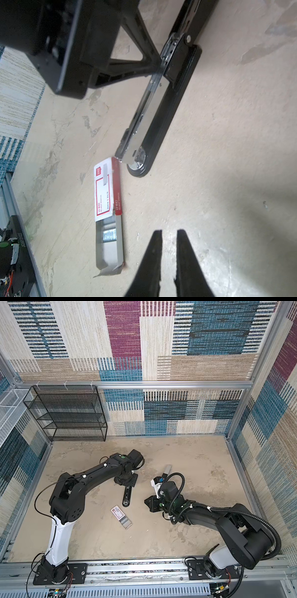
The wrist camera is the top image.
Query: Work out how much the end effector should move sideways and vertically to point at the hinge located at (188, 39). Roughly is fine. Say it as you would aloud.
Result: Right two centimetres, up ten centimetres.
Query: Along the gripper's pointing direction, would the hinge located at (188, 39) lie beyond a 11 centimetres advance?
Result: Yes.
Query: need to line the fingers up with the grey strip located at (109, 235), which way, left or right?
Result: Left.
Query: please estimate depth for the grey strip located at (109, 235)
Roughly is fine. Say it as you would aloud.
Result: Twenty centimetres.
